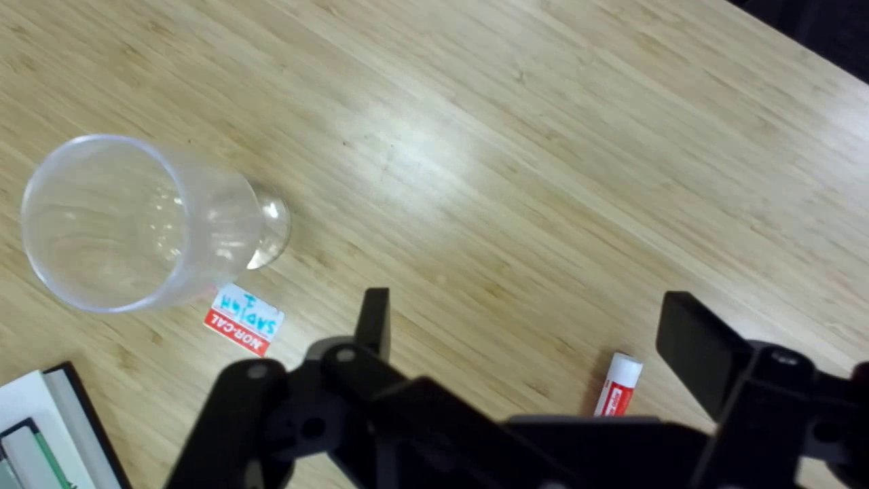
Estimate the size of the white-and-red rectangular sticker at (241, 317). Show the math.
Physical size ≈ 5.2 cm
Opposite edges: (213, 301), (274, 336)
Size in pixels = √((274 − 213)² + (336 − 301)²) = 70 px
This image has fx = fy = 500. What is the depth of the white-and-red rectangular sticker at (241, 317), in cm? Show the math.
Distance = focal length × physical size / size in pixels = 500 × 5.2 / 70 = 37.1 cm
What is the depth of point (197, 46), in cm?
34.8
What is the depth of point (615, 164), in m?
0.330
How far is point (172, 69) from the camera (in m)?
0.350
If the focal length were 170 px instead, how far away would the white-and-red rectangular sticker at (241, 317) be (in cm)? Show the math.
Distance = focal length × physical size / size in pixels = 170 × 5.2 / 70 = 12.6 cm
